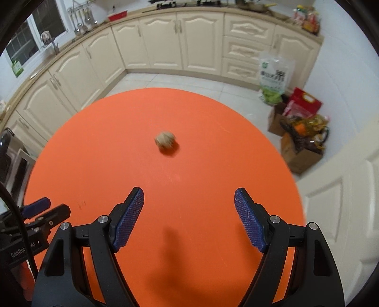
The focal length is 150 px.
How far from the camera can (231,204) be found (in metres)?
0.16

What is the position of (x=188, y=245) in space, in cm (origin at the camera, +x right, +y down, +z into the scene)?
(0.1, 10.9, 14.4)

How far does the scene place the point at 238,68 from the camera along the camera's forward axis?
1171mm

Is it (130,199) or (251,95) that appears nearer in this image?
(130,199)

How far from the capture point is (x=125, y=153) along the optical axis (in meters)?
0.21

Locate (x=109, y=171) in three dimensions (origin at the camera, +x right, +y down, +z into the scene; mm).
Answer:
(-118, 30, 196)

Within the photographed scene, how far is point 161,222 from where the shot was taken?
0.16 m

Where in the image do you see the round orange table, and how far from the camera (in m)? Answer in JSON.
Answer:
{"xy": [100, 146], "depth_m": 0.220}

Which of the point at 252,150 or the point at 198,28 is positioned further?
the point at 198,28

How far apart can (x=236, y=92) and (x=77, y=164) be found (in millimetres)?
1424

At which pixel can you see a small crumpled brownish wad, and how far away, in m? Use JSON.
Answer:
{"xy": [165, 140], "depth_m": 0.190}

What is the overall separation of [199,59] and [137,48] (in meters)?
0.75

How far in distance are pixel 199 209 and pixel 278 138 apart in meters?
1.14

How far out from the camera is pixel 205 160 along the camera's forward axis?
19.5 cm

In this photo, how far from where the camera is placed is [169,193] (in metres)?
0.18

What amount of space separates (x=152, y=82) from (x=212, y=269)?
5.641 feet

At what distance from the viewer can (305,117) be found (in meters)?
0.74

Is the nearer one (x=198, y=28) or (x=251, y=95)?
(x=198, y=28)

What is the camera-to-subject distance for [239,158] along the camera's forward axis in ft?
0.63
